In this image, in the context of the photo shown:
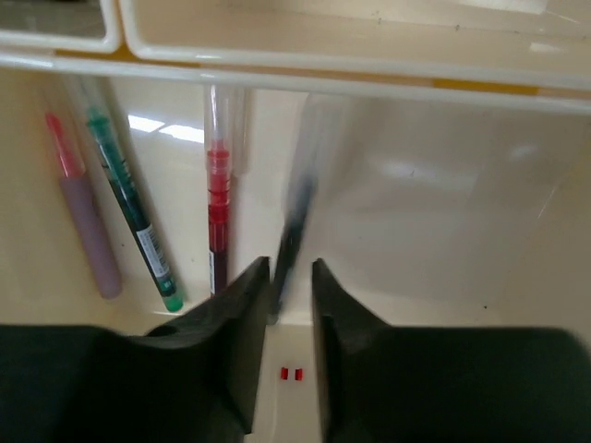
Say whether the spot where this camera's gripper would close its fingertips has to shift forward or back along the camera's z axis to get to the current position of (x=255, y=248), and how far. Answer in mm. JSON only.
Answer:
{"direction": "forward", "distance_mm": 33}

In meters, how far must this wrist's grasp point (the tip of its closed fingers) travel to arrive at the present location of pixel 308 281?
0.049

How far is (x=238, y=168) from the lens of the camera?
155mm

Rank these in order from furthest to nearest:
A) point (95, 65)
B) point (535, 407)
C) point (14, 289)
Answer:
point (14, 289) → point (95, 65) → point (535, 407)

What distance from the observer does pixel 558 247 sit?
0.506 feet

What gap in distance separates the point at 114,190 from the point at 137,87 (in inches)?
1.83

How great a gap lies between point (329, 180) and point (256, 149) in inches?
1.33

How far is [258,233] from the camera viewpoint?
0.176m

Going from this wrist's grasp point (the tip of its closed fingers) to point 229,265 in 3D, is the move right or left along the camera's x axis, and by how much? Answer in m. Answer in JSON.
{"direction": "left", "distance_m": 0.032}

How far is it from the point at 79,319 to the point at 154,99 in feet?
0.387

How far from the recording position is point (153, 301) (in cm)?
20.7

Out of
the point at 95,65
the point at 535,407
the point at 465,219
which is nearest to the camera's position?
the point at 535,407

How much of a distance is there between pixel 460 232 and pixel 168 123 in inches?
5.47

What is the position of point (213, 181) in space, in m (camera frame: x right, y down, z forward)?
(-0.038, -0.016, 0.154)

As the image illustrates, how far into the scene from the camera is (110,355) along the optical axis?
0.042 metres

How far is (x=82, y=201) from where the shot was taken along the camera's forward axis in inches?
6.36

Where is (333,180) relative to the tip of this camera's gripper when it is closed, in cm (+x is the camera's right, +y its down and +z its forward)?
(1.9, -3.6, 0.9)

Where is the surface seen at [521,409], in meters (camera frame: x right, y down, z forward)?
(0.018, 0.016, 0.030)

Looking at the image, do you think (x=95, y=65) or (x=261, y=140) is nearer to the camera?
(x=95, y=65)

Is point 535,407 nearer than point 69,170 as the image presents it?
Yes

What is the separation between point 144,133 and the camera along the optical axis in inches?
5.81

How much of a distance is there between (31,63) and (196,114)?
0.074 meters

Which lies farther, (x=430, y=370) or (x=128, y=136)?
(x=128, y=136)

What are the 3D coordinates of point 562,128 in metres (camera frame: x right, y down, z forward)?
(0.101, -0.035, 0.140)

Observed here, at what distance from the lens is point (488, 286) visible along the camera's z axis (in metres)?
0.192

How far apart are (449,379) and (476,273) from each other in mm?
174

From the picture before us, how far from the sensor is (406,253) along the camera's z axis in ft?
0.594
